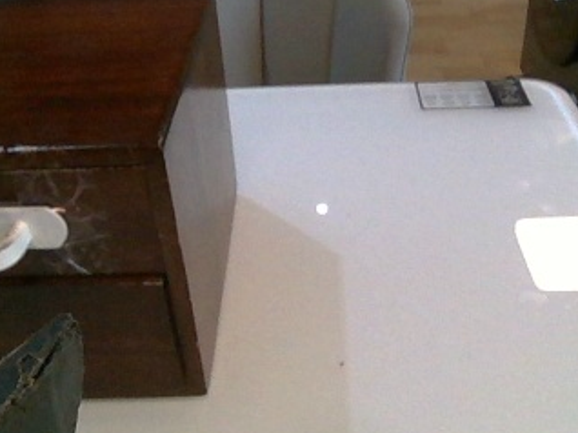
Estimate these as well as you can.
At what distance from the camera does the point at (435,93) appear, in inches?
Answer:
Approximately 35.5 inches.
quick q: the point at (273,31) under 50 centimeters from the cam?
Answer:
No.
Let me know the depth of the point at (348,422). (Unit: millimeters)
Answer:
Approximately 512 millimeters.
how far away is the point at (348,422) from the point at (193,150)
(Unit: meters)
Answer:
Approximately 0.217 meters.
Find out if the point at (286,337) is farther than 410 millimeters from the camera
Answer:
Yes.
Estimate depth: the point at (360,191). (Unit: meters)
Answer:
Approximately 0.744 meters.
